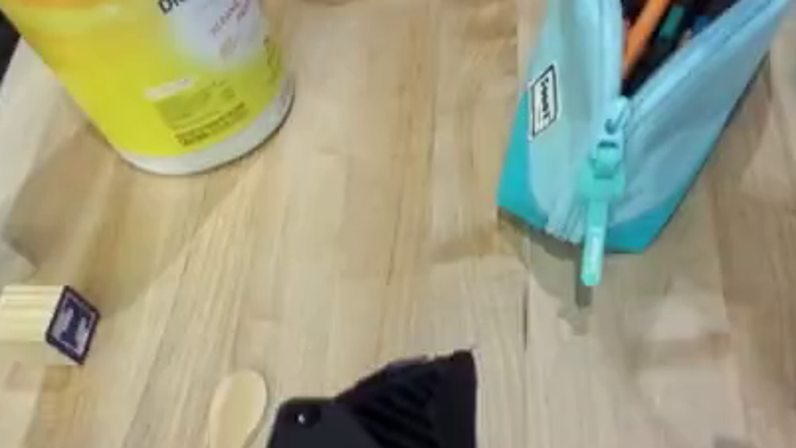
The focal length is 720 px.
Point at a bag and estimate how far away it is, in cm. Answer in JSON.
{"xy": [606, 149], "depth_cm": 28.2}
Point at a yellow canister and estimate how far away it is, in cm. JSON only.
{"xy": [143, 24], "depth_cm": 30.7}
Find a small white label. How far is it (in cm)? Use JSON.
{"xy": [545, 92], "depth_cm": 33.3}
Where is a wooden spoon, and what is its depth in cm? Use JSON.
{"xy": [236, 411], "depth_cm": 32.1}
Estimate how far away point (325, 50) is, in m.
0.42
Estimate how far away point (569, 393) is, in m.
0.31
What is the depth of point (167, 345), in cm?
34.3
